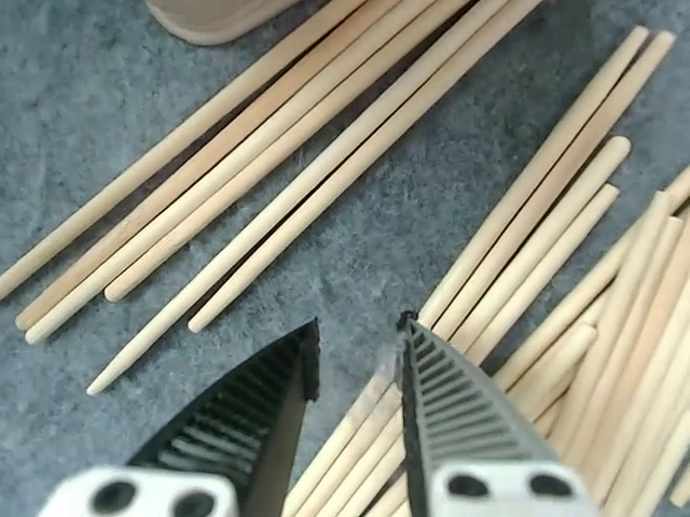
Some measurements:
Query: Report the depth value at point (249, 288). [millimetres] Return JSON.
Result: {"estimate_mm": 153}
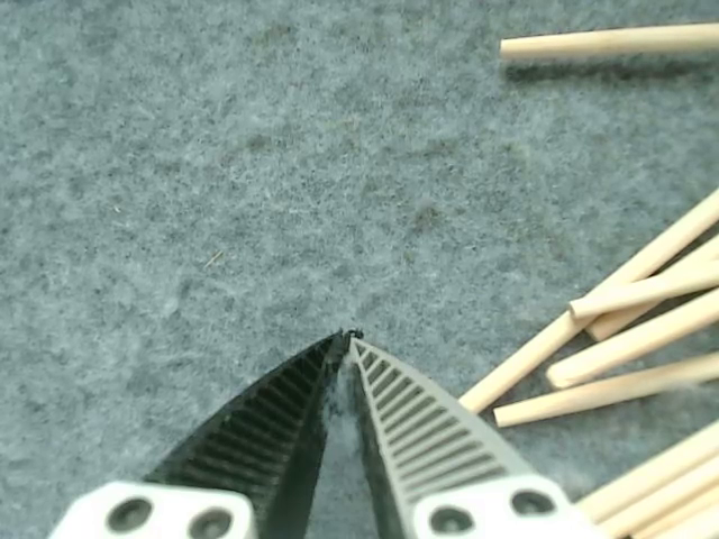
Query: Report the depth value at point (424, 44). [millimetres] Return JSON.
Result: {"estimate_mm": 135}
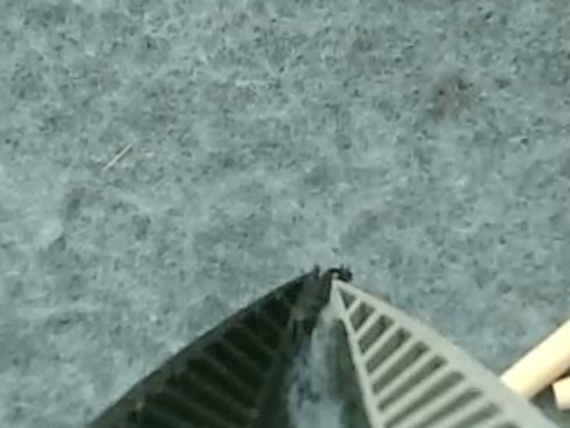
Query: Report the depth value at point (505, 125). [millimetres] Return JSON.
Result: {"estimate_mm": 127}
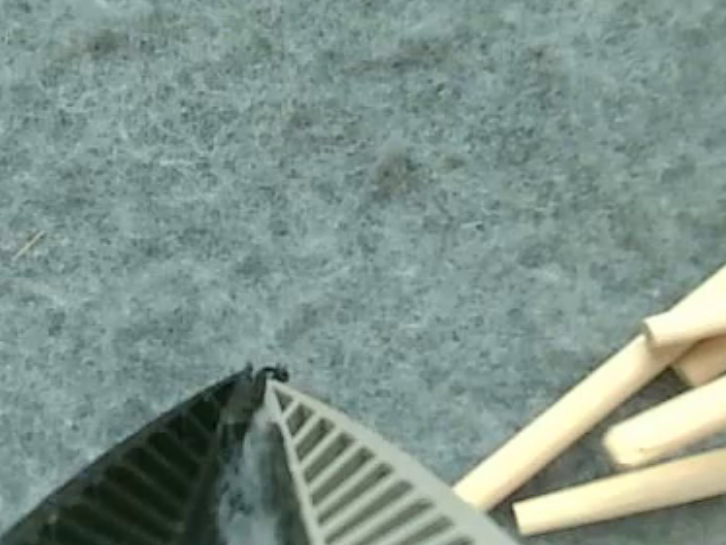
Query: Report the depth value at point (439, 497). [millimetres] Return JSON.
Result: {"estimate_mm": 98}
